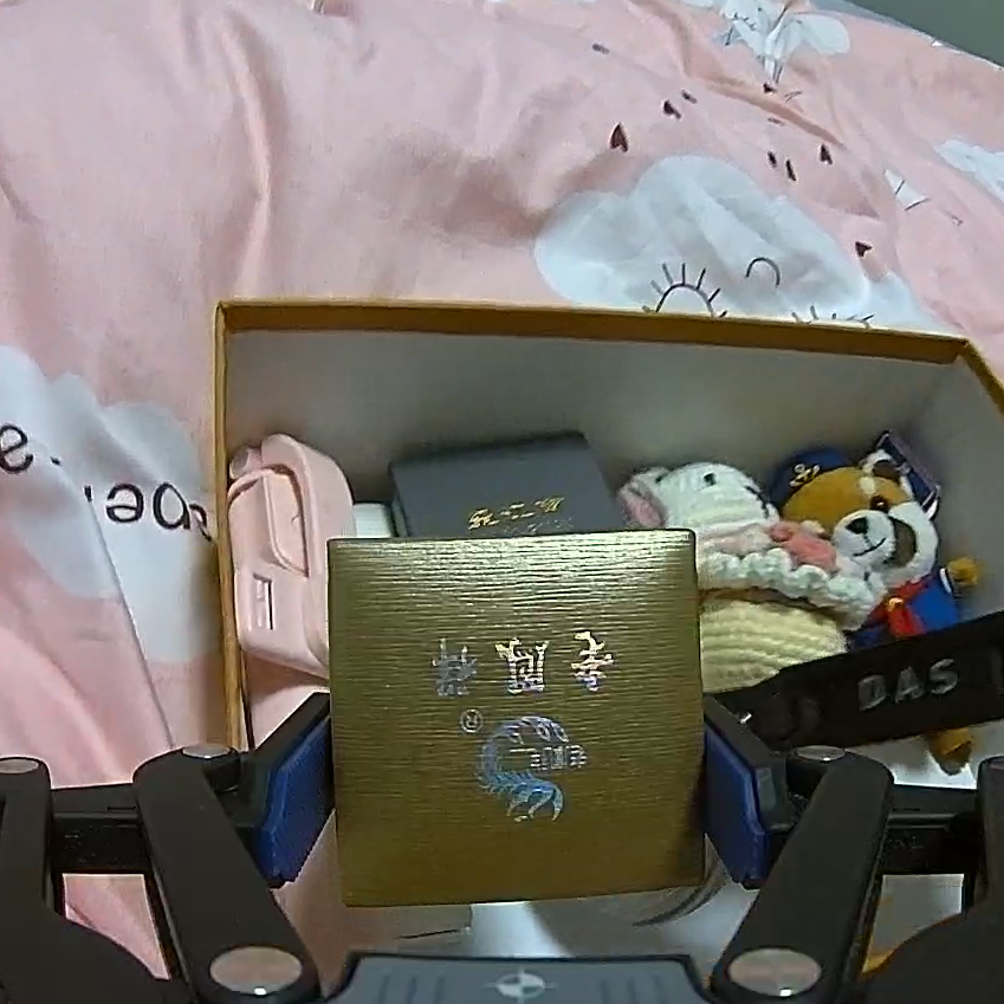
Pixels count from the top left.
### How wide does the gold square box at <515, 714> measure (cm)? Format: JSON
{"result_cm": 5.3}

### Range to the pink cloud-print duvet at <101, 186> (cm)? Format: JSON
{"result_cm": 30.4}

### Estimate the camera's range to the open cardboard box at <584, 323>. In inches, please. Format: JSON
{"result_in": 11.1}

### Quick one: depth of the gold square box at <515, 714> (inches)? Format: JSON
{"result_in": 4.8}

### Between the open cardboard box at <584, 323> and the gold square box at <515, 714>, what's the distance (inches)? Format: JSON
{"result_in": 7.2}

